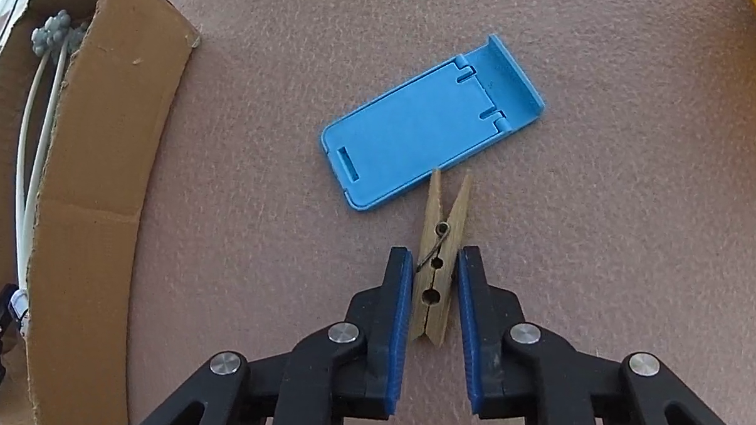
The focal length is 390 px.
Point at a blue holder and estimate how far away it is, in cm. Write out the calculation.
Location: (475, 98)
Opposite edges: (335, 175), (522, 72)
Span in pixels = √((522 − 335)² + (175 − 72)²) = 213 px
Physical span ≈ 7.7 cm
Distance from the camera = focal length × physical span / span in pixels = 390 × 7.7 / 213 = 14.1 cm
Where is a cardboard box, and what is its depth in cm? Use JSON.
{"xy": [103, 209], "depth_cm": 11.7}
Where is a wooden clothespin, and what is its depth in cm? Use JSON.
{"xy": [440, 245], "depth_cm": 12.4}
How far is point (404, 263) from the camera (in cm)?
11.0
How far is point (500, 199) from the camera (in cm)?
13.3
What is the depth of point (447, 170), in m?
0.14
